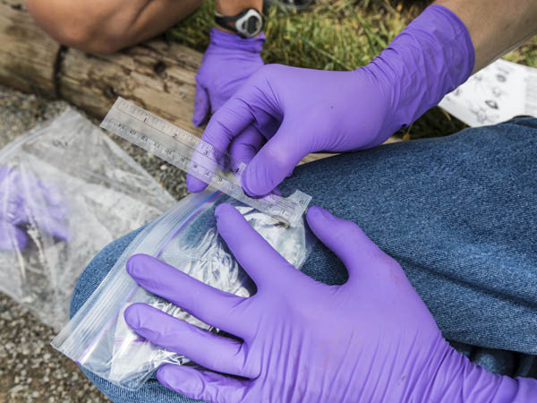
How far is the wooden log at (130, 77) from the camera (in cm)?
55.5
